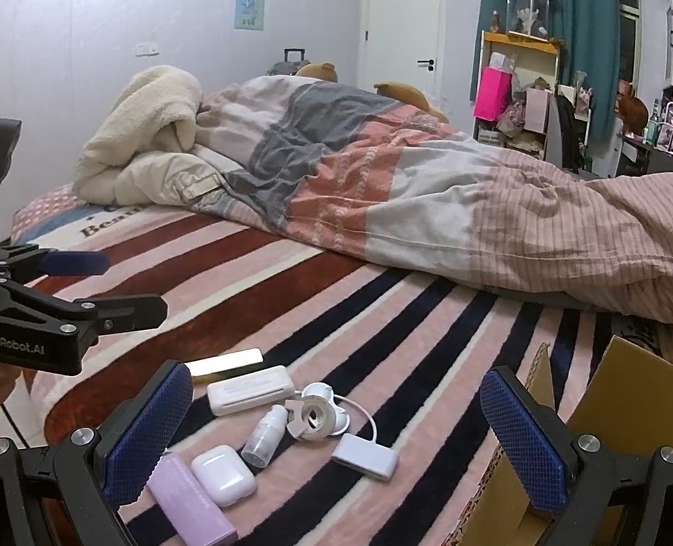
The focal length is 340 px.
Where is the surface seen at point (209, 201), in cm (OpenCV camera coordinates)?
(-25.3, -14.3, 64.5)

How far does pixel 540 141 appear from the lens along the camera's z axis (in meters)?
2.044

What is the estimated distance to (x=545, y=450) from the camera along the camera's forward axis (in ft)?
0.209

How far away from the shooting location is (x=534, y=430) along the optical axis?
71 millimetres

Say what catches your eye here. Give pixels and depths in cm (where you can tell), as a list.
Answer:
- white adapter [365, 455]: 25.6 cm
- cardboard box [658, 406]

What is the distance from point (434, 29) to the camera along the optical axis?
7.855 ft

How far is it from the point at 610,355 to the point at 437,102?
10.151ft

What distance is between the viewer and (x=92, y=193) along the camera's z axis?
2.098 feet

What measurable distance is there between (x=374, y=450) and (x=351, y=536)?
79 millimetres

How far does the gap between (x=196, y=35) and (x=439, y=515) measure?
2.628m

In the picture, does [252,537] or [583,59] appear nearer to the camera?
[252,537]

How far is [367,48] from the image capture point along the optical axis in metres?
2.872

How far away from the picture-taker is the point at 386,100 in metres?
0.701

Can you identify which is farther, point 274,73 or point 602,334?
point 274,73

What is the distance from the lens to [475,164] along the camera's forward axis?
0.532 meters

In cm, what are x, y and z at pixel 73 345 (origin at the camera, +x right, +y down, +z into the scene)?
(-9.8, 2.8, 9.8)

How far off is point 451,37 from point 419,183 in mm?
2777

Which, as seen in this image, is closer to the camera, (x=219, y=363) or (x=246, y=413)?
(x=246, y=413)
